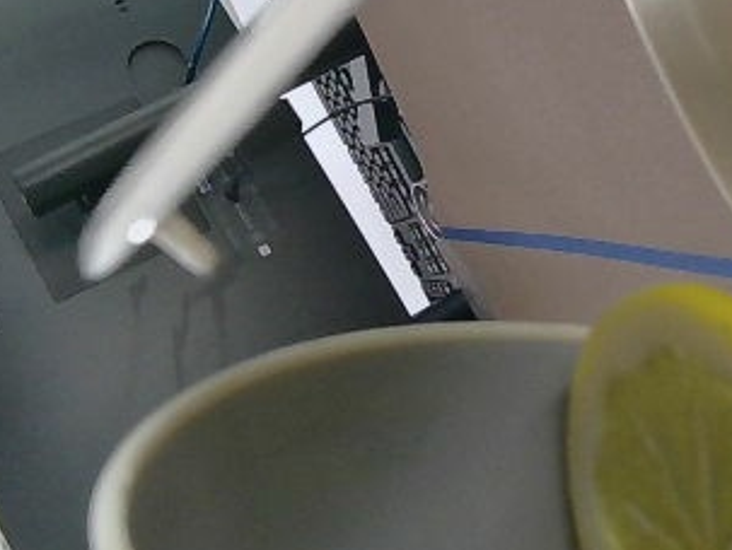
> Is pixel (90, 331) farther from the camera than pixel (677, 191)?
Yep
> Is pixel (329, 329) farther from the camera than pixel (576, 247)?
Yep
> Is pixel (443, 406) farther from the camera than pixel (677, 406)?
Yep
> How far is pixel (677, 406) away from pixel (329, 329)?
696 millimeters
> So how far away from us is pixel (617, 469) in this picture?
139 millimeters
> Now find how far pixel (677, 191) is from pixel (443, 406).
350 millimeters
